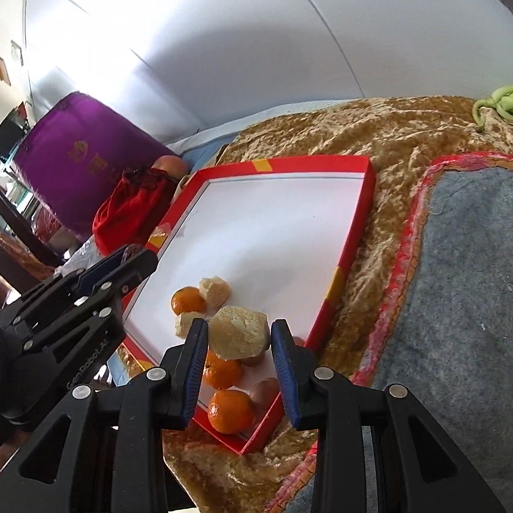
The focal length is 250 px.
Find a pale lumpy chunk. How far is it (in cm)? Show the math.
Location: (238, 332)
Endpoints: (238, 306), (238, 360)
Apparent span = 360 − 306 = 54 px
True span ≈ 2.7 cm
Distance = focal length × true span / apparent span = 250 × 2.7 / 54 = 12.5 cm
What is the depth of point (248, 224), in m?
0.28
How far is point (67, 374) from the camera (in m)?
0.09
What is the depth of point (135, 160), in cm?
47.4
